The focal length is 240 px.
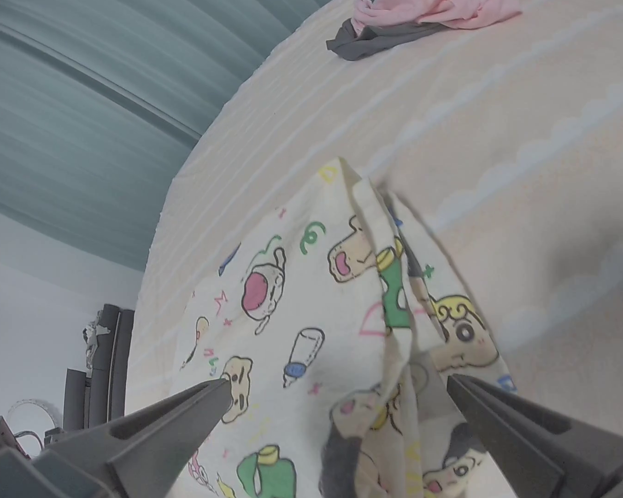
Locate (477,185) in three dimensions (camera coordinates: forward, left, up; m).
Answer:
(0.118, -0.095, 0.038)

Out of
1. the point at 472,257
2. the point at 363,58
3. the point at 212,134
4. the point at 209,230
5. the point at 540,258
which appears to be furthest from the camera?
the point at 212,134

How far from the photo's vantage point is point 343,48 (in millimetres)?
285

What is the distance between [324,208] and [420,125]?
10.3 centimetres

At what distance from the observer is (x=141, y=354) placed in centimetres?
54.2

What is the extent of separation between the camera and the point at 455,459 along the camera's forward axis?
70mm

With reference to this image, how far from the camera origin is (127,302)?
75.89 inches

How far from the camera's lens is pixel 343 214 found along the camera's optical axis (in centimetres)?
13.9

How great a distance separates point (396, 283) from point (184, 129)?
1.642 metres

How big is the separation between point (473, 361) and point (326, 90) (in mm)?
351

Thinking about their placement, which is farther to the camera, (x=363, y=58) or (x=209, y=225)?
(x=209, y=225)

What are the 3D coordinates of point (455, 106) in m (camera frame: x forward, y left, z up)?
(0.144, -0.105, 0.108)

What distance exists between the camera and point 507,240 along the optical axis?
0.318ft

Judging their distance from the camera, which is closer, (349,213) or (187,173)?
(349,213)

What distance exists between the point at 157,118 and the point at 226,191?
4.267 ft

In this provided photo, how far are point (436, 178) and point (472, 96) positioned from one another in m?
0.077

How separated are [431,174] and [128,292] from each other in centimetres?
264.6

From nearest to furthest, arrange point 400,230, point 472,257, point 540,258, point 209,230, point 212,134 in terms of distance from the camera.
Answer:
point 540,258 < point 472,257 < point 400,230 < point 209,230 < point 212,134

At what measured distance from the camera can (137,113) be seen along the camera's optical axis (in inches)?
45.38

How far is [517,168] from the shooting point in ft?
0.336

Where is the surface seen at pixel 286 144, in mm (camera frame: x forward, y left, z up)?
(313, 35, 141)

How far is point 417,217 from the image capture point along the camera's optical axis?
0.139m

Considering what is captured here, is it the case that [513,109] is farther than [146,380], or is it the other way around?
[146,380]
